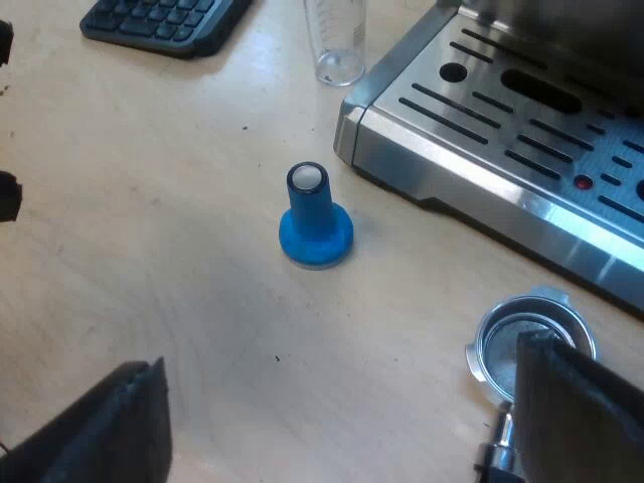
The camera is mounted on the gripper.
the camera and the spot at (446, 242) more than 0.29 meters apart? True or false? True
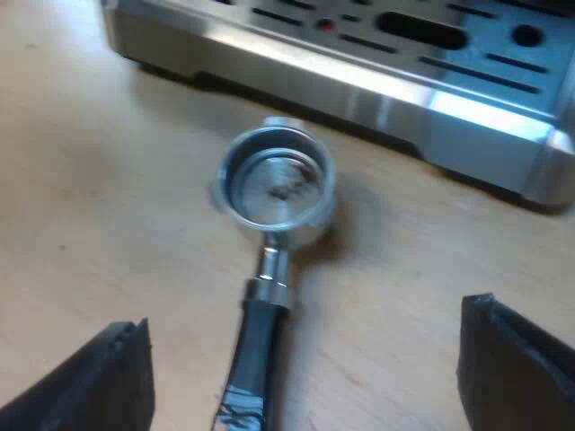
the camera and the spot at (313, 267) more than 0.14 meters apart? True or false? True
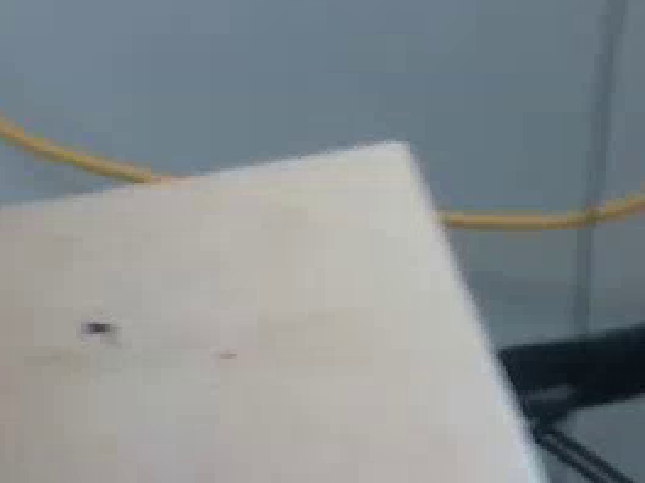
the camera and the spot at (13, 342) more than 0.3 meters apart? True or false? True
